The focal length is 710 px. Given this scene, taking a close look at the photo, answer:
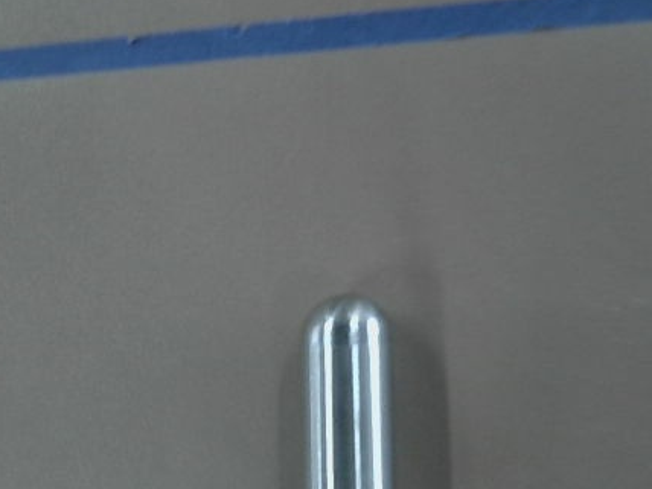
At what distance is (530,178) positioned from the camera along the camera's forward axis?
194mm

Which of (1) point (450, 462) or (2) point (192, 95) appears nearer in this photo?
(1) point (450, 462)

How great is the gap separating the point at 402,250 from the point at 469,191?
2.5cm

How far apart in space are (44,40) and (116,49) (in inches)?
0.91

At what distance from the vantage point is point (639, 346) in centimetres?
18.5

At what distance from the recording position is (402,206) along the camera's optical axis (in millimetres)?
200

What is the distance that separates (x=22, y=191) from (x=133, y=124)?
0.132ft

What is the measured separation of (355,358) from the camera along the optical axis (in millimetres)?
191

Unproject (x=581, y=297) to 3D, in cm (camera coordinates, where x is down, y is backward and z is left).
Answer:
(1.4, -18.9, -7.0)

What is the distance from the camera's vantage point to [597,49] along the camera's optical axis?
0.634 feet

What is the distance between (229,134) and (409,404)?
0.093 meters

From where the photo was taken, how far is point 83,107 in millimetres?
220

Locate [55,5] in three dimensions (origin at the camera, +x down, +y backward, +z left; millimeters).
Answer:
(-72, -224, 81)

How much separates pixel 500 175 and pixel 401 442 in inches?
3.12

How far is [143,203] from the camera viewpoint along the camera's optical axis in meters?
0.214

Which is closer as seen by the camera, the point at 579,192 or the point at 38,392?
the point at 579,192

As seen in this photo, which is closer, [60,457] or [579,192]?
[579,192]

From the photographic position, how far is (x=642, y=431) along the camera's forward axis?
0.601 ft

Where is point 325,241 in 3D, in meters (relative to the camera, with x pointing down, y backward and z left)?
(-0.001, -0.203, 0.000)

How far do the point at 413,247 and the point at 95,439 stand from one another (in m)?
0.110

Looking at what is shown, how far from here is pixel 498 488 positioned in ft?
0.619
